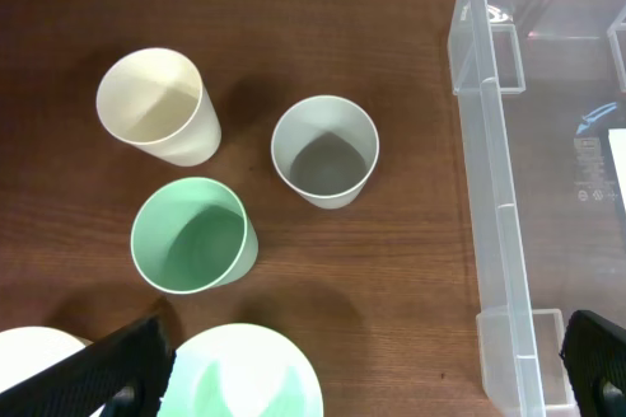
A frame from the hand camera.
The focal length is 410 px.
end effector to the white cup seen at (326, 136) axial: 269 mm
the mint green plastic cup seen at (194, 240) fingertip range: 289 mm
the white cup seen at (326, 136) offset left or right: 39 mm to the left
